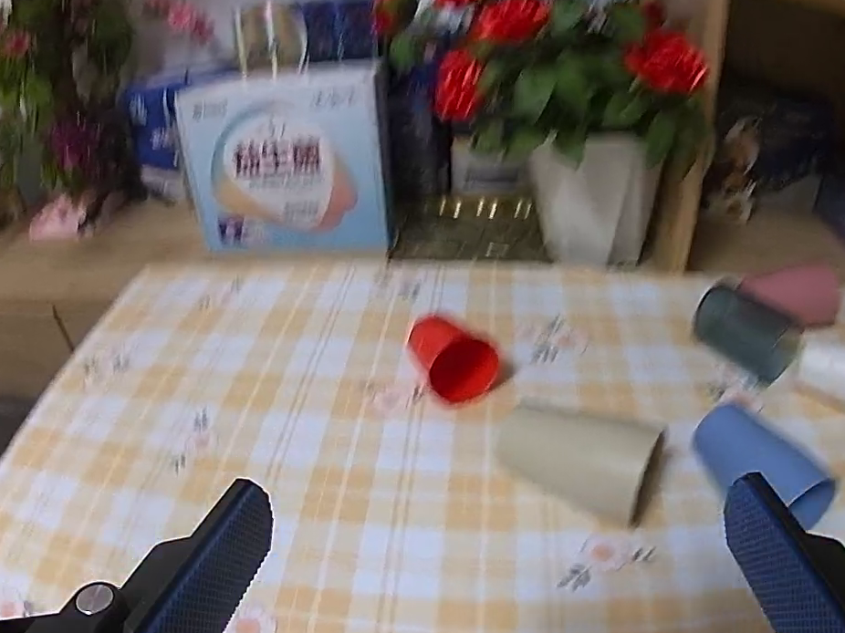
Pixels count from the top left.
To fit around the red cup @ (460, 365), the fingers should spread 56 mm.
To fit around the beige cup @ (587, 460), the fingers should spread 61 mm.
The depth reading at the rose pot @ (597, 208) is 617 mm.
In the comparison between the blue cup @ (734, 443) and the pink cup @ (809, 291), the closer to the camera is the blue cup.
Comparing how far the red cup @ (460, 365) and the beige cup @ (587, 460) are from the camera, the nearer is the beige cup.
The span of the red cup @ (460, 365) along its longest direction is 84 mm.
